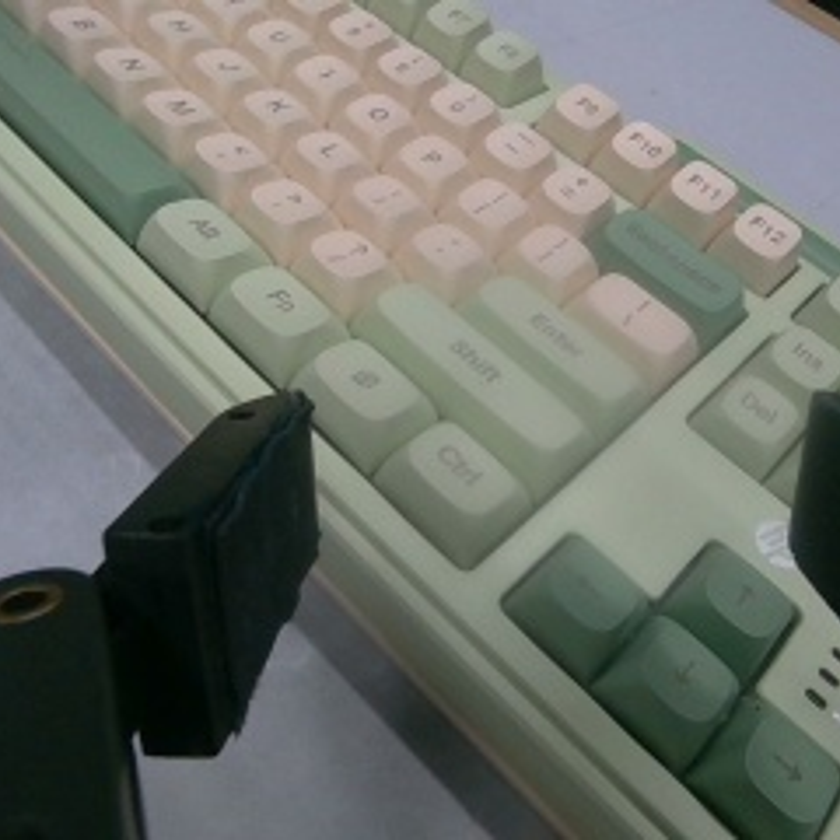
Input: To slide the Ctrl key at column 456, row 481 horizontally in the image until it touches the arrow keys at column 673, row 638, which way does the Ctrl key at column 456, row 481 move, right or left?
1: left
2: right
Output: 2
Input: Suppose the image is mirrored top-to-bottom; is the Ctrl key at column 456, row 481 then positioned higher in it than the arrow keys at column 673, row 638?
1: no
2: yes
Output: 1
Input: If my eyes are on the arrow keys at column 673, row 638 and I'm where the camera is, should I glance left or right to spot the Ctrl key at column 456, row 481?
1: left
2: right
Output: 1
